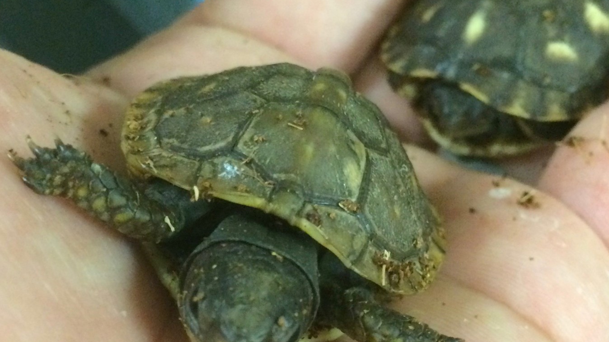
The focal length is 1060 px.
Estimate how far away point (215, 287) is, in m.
0.095
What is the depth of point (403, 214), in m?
0.110
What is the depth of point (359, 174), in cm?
10.5
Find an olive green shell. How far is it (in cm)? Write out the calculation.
Location: (292, 164)
Edge pixels: (141, 93), (442, 234)
Apparent size = sqrt((442 - 141)**2 + (234 - 93)**2) = 332 px
Real size ~ 3.3 cm
Distance from the camera = focal length * real size / apparent size = 1060 * 3.3 / 332 = 10.5 cm
